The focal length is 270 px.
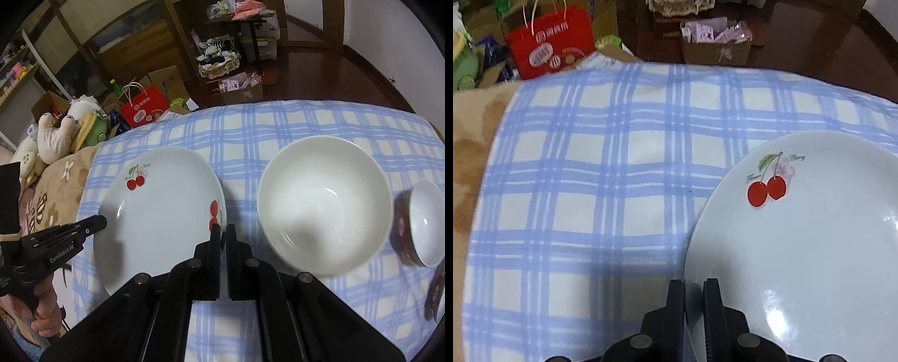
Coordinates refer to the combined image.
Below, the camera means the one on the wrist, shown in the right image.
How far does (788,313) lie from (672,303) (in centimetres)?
7.9

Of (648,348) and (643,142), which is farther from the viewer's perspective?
(643,142)

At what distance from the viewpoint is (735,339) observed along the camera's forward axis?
7.3 centimetres

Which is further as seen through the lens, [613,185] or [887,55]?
[887,55]

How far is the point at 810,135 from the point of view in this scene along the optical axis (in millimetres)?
158

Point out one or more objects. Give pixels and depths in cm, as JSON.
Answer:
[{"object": "white cherry-print plate", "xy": [823, 256], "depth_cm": 14.5}, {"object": "blue checked cloth", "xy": [608, 175], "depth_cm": 20.3}]

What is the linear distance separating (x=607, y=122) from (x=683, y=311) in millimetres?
175

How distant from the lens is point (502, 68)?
520 mm

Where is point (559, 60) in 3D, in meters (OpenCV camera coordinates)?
(-0.334, -0.351, 0.688)

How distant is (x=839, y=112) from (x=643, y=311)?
0.842ft

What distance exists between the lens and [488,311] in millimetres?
148

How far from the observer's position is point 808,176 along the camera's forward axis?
0.160 m

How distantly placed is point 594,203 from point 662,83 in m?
0.129

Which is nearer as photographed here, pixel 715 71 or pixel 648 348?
pixel 648 348

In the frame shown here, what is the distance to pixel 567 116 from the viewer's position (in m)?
0.226

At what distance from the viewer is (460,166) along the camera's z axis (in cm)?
20.6

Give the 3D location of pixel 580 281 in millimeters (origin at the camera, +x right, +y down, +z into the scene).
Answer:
(-63, 64, 164)

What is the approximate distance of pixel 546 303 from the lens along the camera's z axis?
15.5 cm
